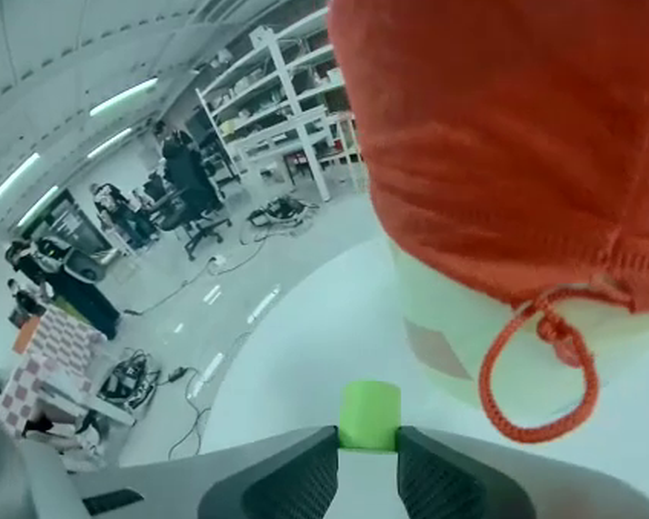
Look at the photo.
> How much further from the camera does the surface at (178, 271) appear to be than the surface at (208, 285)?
About 0.53 m
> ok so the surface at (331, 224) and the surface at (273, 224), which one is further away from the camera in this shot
The surface at (273, 224)
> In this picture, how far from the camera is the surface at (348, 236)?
About 1.57 m
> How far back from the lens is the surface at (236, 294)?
About 1.53 m
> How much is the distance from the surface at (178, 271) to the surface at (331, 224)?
About 1.69 m
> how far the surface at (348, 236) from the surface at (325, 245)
About 0.16 m
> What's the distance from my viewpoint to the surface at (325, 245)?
About 1.58 m
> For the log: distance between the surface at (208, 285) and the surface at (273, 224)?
About 0.77 m
